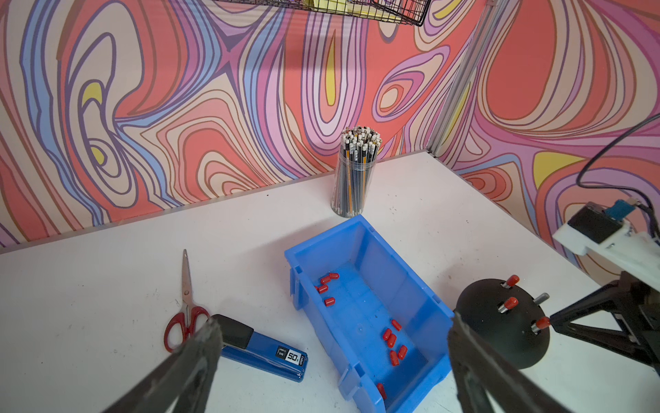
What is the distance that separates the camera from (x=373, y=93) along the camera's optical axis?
63.0cm

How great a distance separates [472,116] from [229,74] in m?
0.715

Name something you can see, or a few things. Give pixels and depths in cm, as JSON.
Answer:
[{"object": "blue stapler", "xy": [263, 351], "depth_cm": 31.2}]

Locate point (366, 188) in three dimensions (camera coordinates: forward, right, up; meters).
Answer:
(0.518, 0.079, 0.032)

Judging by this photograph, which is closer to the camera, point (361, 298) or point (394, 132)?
point (361, 298)

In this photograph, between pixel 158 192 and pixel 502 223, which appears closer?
pixel 158 192

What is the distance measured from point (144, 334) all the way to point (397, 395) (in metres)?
0.386

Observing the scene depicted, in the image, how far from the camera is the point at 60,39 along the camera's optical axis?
32.3 cm

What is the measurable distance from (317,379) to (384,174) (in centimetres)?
52.7

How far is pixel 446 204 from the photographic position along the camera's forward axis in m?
0.639

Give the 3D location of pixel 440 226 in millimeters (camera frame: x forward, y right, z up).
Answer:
(576, 272, -55)

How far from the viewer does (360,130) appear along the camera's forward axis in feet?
1.518

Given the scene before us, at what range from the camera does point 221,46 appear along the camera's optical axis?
41.6 centimetres

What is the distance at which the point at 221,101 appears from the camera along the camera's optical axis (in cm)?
46.6

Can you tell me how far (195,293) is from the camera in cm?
40.0

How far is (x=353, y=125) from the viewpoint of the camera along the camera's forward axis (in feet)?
2.170

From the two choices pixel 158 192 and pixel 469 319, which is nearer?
pixel 469 319

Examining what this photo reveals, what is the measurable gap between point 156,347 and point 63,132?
1.181 ft
